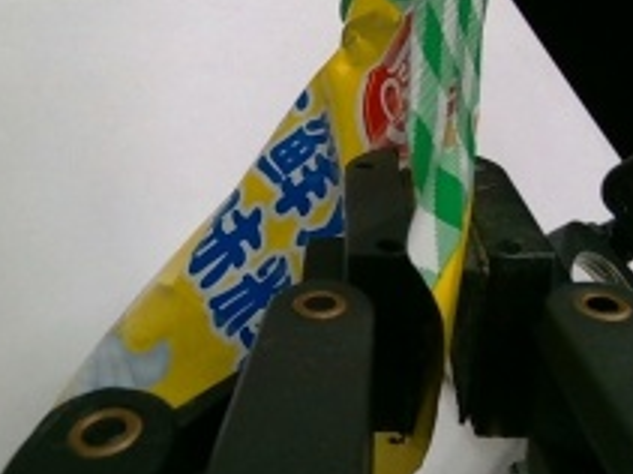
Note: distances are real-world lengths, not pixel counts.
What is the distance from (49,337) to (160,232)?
2.46 inches

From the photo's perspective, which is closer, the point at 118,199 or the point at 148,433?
the point at 148,433

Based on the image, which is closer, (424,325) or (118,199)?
(424,325)

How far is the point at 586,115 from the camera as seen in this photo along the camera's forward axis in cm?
55.4

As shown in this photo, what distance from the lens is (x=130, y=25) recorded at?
1.023 feet

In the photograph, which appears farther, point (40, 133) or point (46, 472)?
point (40, 133)

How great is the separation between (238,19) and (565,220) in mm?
274

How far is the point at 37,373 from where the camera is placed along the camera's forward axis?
0.231 metres

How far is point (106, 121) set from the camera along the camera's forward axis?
0.285 m

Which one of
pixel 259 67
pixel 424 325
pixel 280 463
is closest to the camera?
pixel 280 463

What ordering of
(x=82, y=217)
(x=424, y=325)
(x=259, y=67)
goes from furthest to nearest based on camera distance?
(x=259, y=67), (x=82, y=217), (x=424, y=325)

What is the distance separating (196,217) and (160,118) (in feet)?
0.166

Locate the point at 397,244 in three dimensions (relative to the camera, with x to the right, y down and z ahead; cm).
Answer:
(1.1, 0.1, 8.4)

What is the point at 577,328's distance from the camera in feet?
0.232

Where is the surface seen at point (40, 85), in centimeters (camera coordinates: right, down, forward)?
(-11.4, -6.4, 27.4)

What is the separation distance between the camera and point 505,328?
0.270 ft

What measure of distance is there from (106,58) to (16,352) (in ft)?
0.454

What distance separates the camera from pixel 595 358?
0.216ft

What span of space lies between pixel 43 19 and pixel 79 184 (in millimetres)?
81

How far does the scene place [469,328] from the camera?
8.5 cm

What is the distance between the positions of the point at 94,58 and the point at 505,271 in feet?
0.854

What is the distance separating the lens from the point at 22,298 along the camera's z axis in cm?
23.8

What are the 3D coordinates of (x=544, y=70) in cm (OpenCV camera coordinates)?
(19.6, -14.3, 54.0)
